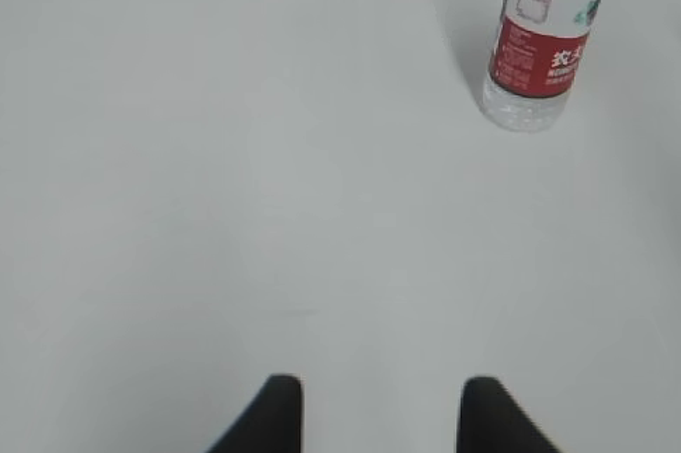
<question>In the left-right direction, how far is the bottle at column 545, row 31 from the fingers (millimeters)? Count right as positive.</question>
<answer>105</answer>
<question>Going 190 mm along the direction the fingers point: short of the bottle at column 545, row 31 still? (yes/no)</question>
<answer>Yes.</answer>
